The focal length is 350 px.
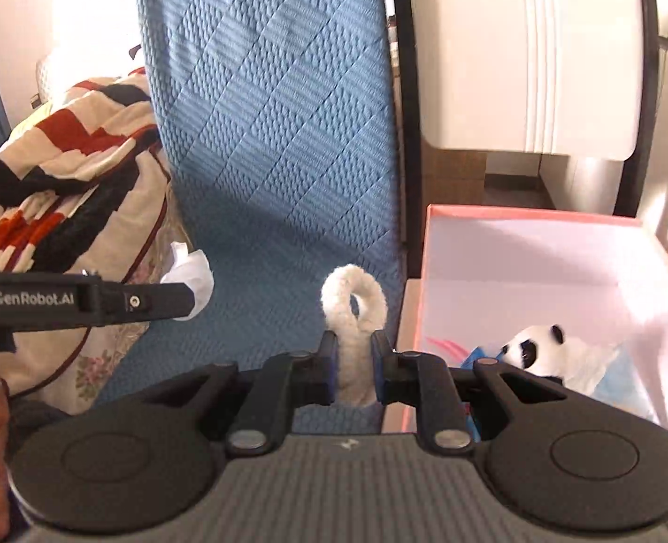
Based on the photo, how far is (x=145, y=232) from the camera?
471 mm

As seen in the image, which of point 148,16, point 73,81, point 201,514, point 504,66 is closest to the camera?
point 201,514

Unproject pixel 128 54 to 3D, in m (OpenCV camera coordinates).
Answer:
(-0.893, -0.903, 1.078)

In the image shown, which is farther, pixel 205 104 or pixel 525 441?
pixel 205 104

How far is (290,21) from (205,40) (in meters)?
0.126

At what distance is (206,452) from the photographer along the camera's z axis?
52mm

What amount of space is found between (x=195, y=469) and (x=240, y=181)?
1.607 feet

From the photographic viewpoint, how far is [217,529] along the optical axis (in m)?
0.037

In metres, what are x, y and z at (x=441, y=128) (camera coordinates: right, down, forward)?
(0.125, -0.167, 0.370)

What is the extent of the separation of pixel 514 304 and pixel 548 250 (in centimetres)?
8.5

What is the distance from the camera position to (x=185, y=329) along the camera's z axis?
1.540ft

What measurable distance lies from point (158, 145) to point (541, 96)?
0.615 meters

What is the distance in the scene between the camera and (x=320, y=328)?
0.440 meters

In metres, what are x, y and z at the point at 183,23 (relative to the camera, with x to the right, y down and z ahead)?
(-0.213, -0.335, 0.355)

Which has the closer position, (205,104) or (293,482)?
(293,482)

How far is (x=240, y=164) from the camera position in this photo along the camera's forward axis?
475mm

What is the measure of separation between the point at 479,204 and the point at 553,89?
64.9 centimetres

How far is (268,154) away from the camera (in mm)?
452

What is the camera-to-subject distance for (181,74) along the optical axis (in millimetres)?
404

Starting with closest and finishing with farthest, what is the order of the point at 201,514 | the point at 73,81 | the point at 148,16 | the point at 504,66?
the point at 201,514
the point at 504,66
the point at 148,16
the point at 73,81

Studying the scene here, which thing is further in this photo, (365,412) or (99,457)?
(365,412)

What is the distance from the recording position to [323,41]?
0.341m

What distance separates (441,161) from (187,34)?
69.8cm
